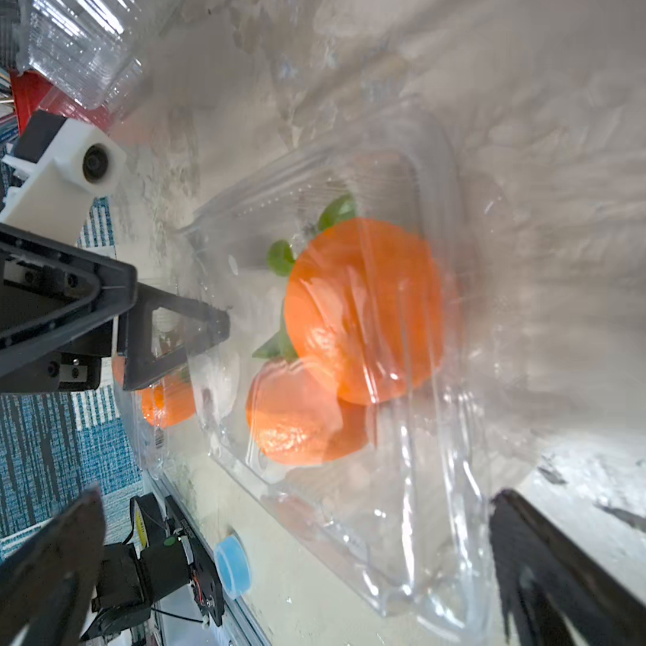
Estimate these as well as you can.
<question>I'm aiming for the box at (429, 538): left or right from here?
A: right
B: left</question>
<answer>A: right</answer>
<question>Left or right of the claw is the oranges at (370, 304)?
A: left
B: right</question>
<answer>B: right</answer>
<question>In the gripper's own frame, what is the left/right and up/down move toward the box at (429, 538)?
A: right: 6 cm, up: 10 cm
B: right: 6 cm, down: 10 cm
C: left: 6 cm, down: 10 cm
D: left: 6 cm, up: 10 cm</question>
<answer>B: right: 6 cm, down: 10 cm</answer>
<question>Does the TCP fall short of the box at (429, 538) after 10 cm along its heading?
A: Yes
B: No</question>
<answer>B: No</answer>
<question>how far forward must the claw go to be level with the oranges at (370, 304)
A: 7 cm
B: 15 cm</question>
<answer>A: 7 cm</answer>
